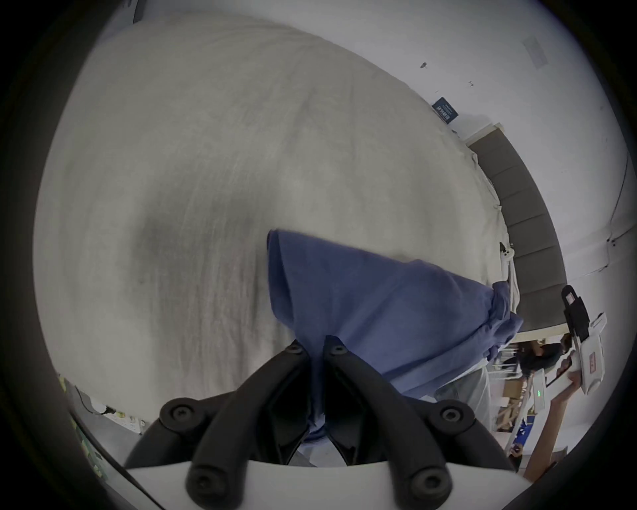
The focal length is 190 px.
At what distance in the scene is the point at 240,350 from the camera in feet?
0.359

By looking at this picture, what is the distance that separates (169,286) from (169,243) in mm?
29

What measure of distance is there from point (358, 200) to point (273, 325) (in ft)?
0.485

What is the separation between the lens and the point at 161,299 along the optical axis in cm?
9.2

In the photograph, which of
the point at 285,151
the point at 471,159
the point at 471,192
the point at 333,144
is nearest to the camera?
the point at 285,151

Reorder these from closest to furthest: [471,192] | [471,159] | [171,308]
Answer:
[171,308] → [471,192] → [471,159]

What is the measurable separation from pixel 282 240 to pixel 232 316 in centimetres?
6.5

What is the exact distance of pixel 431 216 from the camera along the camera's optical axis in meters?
0.270

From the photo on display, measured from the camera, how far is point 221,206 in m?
0.125

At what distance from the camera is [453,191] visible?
14.34 inches

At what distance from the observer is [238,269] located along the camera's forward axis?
12.2cm

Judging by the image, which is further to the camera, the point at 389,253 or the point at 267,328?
the point at 389,253

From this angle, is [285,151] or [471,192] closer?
[285,151]

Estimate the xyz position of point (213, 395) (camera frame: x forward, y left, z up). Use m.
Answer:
(0.092, 0.072, -0.095)

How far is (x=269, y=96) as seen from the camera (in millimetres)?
171

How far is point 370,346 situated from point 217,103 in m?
0.287

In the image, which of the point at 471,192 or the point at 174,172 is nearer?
the point at 174,172

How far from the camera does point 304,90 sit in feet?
0.664

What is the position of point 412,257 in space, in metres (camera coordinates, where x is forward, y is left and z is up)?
(0.217, -0.117, -0.002)

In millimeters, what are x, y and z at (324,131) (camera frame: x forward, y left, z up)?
(195, -6, 149)

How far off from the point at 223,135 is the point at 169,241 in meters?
0.106

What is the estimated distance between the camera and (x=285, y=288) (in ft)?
0.416

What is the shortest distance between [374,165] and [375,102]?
232 mm
